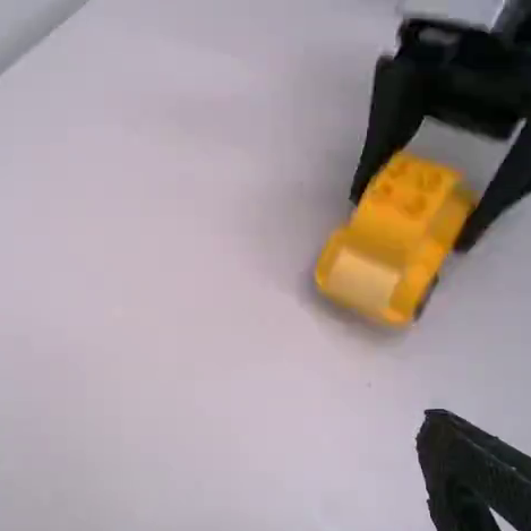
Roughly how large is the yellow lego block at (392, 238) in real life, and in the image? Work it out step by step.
Actual size ≈ 8.3 cm
Endpoints: (357, 310), (431, 162)
Apparent size = √((431 - 357)² + (310 - 162)²) = 165 px
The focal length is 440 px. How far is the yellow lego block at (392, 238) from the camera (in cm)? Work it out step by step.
Distance = focal length × actual size / apparent size = 440 × 8.3 / 165 = 22.1 cm
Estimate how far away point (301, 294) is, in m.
0.263
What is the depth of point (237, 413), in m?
0.227
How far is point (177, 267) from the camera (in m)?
0.276
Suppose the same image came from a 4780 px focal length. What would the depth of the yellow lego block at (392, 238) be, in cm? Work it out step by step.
Distance = focal length × actual size / apparent size = 4780 × 8.3 / 165 = 240.4 cm
